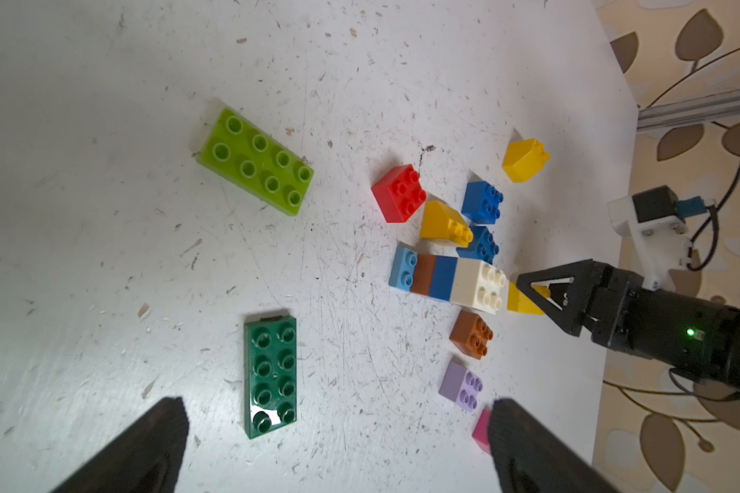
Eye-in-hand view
Prompt: For alignment with the lime plate at <256, 165>, would you move the gripper left or right?
Response: left

Prompt: Estimate the left/right move needed to align the gripper with the dark green plate at <271, 375>.
Response: left by 41 mm

Prompt: How much approach distance remains between the fingertips and the lime plate at <256, 165>?
Response: approx. 117 mm

Prompt: Tool frame: the lime plate at <256, 165>'s up/down offset from the tool axis?
Response: up by 41 mm

Prompt: How far forward, along the gripper's axis, is the dark green plate at <271, 375> from the tips of the jaws?
Response: approx. 74 mm

